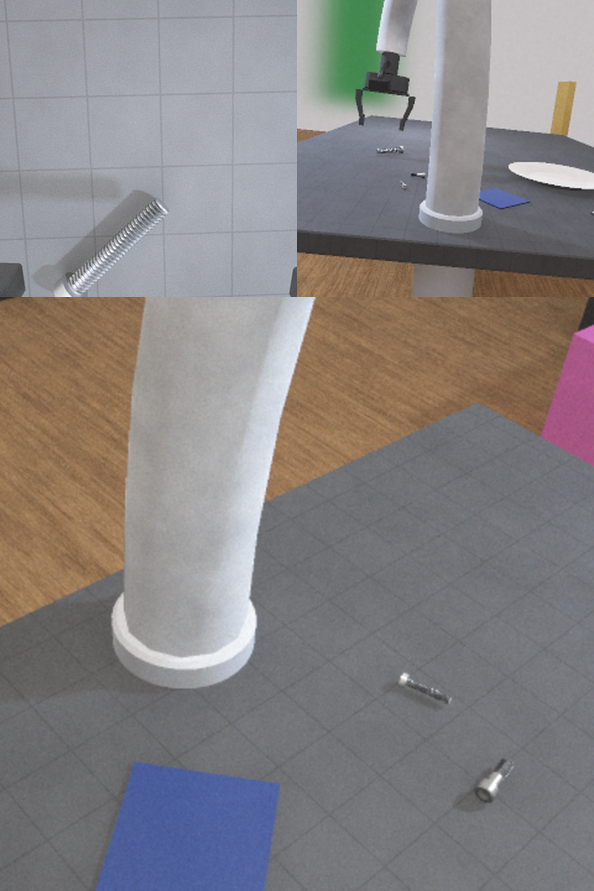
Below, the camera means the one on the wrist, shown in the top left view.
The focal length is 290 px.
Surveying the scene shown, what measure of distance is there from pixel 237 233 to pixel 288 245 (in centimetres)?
3.3

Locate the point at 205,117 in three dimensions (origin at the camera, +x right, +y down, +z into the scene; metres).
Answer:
(0.032, -0.018, 0.162)

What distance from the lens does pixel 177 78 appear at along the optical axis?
0.525ft

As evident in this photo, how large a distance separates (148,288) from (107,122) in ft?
0.339

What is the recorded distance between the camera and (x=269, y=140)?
0.536ft

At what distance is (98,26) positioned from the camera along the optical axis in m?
0.157

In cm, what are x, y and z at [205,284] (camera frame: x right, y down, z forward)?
(3.5, 8.3, 17.5)

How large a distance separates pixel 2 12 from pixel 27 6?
0.014 meters

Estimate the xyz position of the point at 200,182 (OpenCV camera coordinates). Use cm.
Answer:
(3.0, 2.0, 16.7)

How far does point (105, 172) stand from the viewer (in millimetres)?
167

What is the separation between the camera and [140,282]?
0.175 meters

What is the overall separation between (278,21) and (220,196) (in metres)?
0.103

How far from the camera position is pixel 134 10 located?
156 mm

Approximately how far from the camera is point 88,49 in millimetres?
159

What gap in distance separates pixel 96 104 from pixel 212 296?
0.443ft

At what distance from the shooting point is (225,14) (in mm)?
156

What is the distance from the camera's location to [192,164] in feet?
0.544

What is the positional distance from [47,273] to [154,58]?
5.55 inches
